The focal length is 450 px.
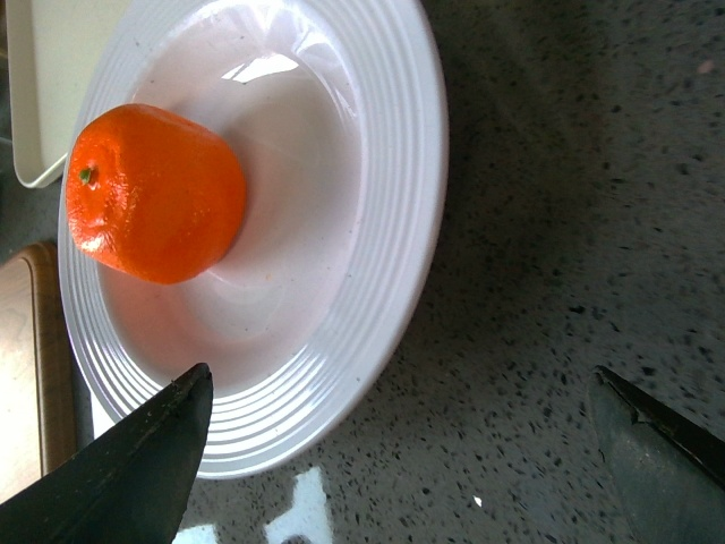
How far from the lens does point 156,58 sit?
0.679 feet

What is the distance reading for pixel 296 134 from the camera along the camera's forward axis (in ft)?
0.612

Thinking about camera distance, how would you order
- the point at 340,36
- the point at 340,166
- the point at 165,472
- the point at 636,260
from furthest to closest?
1. the point at 340,166
2. the point at 340,36
3. the point at 636,260
4. the point at 165,472

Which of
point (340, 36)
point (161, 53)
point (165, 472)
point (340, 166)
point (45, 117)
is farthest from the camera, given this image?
point (45, 117)

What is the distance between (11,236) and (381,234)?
1.237ft

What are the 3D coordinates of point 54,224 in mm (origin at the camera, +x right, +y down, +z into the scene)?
(-222, -38, 322)

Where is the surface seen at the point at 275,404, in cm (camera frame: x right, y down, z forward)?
(-2.9, 4.2, 15.0)

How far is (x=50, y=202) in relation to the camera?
328 millimetres

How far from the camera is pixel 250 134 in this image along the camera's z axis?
0.202m

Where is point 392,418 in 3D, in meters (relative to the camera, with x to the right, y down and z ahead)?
(0.011, 0.051, 0.163)

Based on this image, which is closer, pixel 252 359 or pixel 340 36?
pixel 340 36

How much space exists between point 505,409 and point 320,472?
8.0 centimetres

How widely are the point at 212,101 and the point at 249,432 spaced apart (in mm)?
150

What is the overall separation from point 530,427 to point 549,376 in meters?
0.017

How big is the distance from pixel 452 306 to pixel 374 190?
4.8 cm

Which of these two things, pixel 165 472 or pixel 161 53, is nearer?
pixel 165 472

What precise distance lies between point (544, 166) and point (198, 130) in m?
0.133

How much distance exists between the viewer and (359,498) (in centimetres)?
16.7

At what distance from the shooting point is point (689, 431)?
0.078 metres

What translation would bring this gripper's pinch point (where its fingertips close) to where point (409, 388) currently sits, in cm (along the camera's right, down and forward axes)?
(0.9, 1.7, 5.9)

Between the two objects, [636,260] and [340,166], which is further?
[340,166]

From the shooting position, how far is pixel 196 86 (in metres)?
0.209

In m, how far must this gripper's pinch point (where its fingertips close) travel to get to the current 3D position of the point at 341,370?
0.036

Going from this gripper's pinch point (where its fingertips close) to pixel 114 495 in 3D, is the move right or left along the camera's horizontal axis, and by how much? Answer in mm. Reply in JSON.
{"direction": "left", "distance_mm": 45}

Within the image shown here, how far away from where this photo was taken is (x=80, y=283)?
8.77 inches

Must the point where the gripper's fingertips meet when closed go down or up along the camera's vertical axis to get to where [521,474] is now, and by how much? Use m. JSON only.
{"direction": "down", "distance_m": 0.038}

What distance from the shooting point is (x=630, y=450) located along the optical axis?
0.282ft
